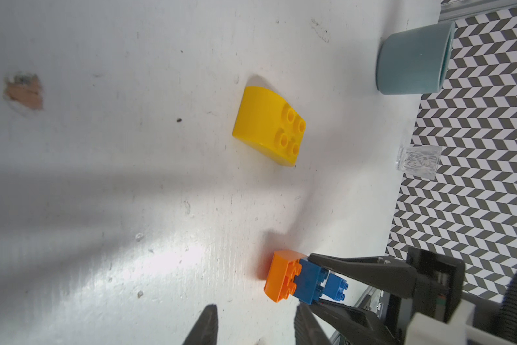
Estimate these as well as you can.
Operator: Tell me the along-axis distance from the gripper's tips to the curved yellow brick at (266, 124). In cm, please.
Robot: 8.1 centimetres
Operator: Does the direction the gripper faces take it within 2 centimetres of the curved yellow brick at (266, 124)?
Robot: nope
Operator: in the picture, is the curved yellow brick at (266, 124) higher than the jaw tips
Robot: yep
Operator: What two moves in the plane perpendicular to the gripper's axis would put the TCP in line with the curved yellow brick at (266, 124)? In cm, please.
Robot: 1.6 centimetres right and 5.5 centimetres up
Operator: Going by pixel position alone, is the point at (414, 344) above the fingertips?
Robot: nope
